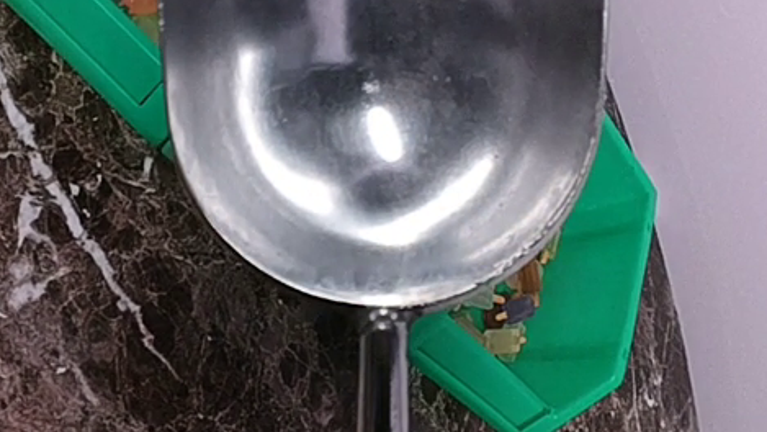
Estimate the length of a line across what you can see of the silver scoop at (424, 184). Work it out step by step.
Real size: about 5.5 cm
Edge pixels: (187, 184), (581, 184)
Size in pixels = 581 - 187 = 394 px
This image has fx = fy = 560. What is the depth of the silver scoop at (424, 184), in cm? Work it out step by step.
Depth = focal length * real size / size in pixels = 560 * 5.5 / 394 = 7.8 cm
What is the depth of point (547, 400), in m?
0.282
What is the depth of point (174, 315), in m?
0.214
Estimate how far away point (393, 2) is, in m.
0.084
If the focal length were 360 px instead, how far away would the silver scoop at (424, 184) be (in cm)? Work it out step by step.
Depth = focal length * real size / size in pixels = 360 * 5.5 / 394 = 5.0 cm
